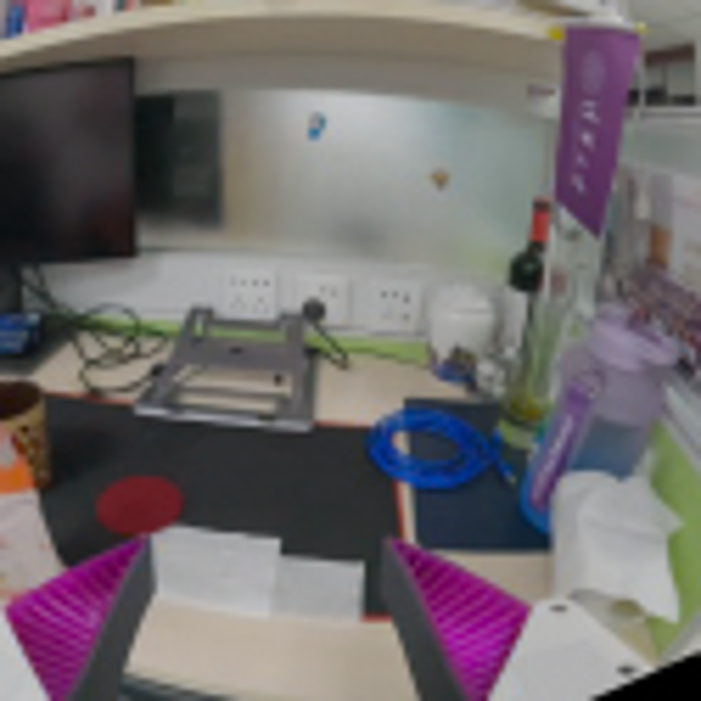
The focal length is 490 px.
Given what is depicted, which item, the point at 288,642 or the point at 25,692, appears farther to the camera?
the point at 288,642

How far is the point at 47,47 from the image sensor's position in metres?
0.422

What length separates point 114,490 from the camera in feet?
1.467

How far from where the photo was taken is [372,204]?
2.451 ft

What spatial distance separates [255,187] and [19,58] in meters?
0.417

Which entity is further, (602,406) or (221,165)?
(221,165)

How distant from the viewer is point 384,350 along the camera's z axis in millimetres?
803

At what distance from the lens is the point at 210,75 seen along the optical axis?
650 millimetres

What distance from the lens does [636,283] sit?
0.473 metres

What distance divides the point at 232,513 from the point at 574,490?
32.4cm

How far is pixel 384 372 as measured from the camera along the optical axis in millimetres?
764

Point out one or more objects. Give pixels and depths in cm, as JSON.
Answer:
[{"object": "white wall shelf", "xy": [249, 42], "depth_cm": 55.0}]

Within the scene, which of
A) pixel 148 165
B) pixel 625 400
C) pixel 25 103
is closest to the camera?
pixel 625 400

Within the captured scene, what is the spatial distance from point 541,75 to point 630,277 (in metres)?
0.350

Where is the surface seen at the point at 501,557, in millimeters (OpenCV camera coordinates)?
(154, 197, 429)

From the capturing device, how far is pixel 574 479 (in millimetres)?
401

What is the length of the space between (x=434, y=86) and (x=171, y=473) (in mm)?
651

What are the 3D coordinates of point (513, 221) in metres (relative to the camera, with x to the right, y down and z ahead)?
(0.273, -0.207, 0.755)
